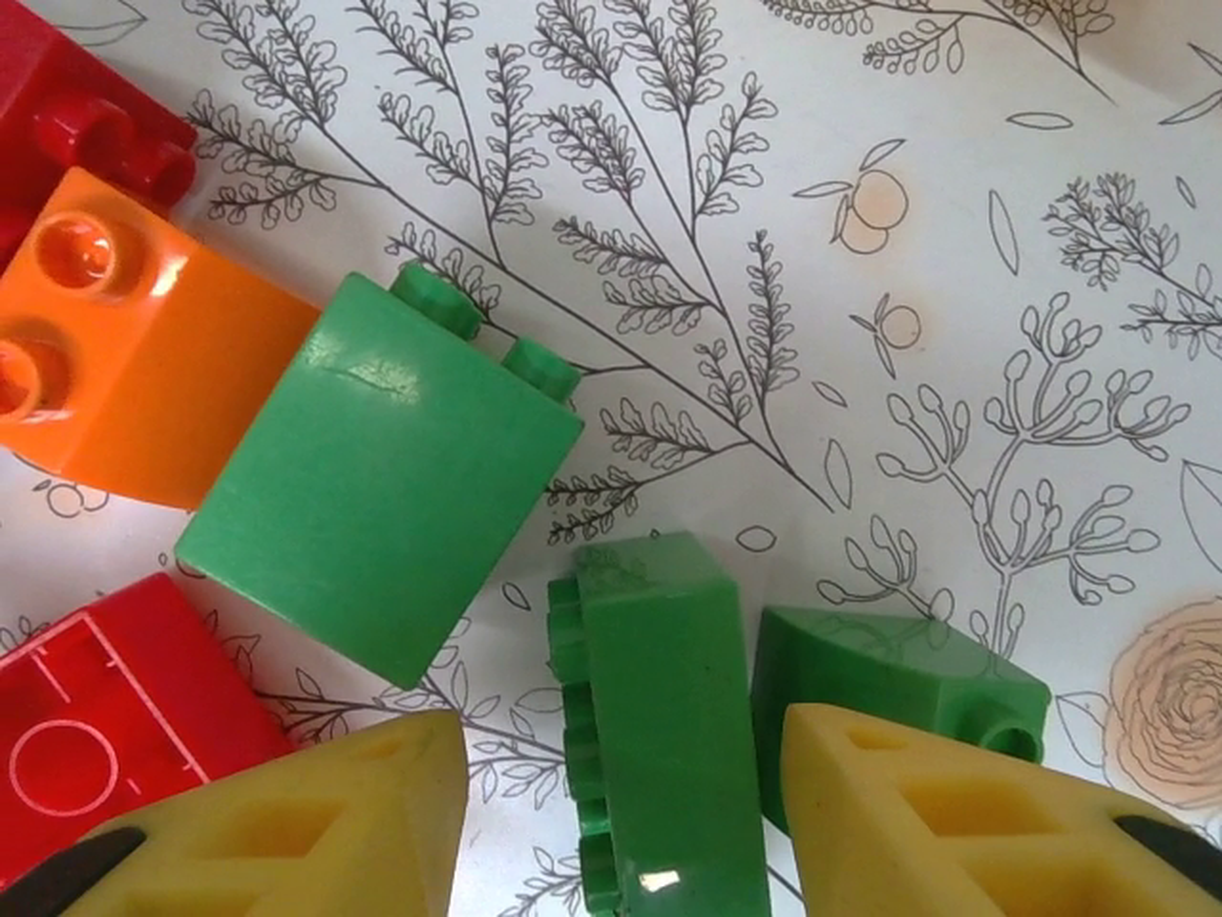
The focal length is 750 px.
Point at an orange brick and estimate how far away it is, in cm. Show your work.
Location: (146, 348)
Edge pixels: (54, 472), (192, 240)
Span in the image = √((192 - 54)² + (472 - 240)²) = 270 px
Actual span ≈ 3.1 cm
Depth = focal length · actual span / span in the image = 750 · 3.1 / 270 = 8.6 cm
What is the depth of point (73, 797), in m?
0.093
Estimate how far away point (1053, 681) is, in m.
0.129
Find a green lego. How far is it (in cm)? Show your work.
Location: (646, 625)
Edge pixels: (566, 742), (748, 721)
Span in the image = √((748 - 566)² + (742 - 721)²) = 183 px
Actual span ≈ 2.3 cm
Depth = focal length · actual span / span in the image = 750 · 2.3 / 183 = 9.4 cm
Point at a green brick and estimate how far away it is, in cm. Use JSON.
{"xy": [913, 673], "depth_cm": 9.8}
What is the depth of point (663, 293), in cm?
11.7
